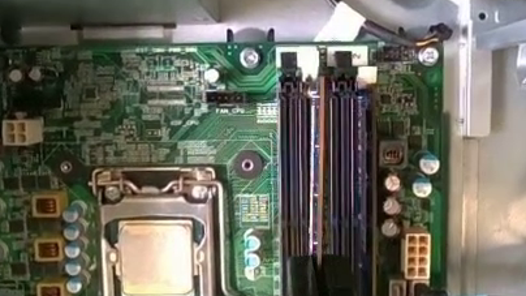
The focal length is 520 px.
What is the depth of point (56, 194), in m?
0.206
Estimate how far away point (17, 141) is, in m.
0.202
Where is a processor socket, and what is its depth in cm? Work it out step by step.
Position in the image: (155, 265)
Edge pixels: (119, 260), (193, 260)
Apparent size = 193 - 119 = 74 px
True size: about 3.0 cm
Depth = focal length * true size / apparent size = 520 * 3.0 / 74 = 21.1 cm
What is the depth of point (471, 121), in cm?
21.6
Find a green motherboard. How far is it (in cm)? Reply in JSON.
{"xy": [91, 191], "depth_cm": 21.1}
